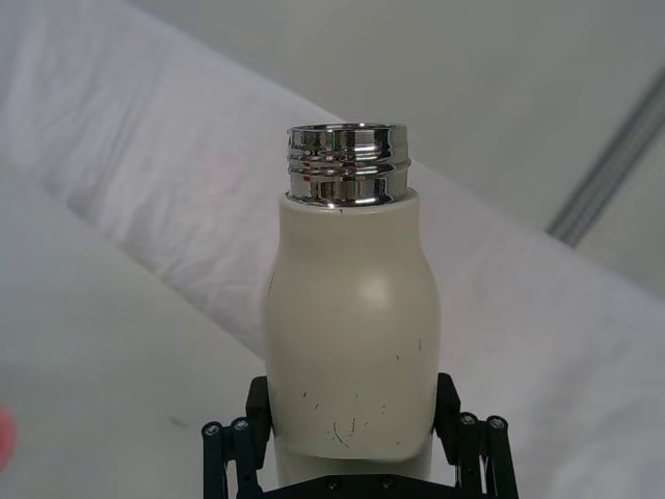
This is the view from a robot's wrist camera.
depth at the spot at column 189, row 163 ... 24.2 inches
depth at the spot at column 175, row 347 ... 18.1 inches
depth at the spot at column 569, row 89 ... 25.5 inches
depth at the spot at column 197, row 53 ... 23.6 inches
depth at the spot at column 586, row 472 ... 18.4 inches
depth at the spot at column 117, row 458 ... 12.3 inches
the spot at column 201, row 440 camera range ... 14.4 inches
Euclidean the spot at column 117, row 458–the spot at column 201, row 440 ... 2.8 inches
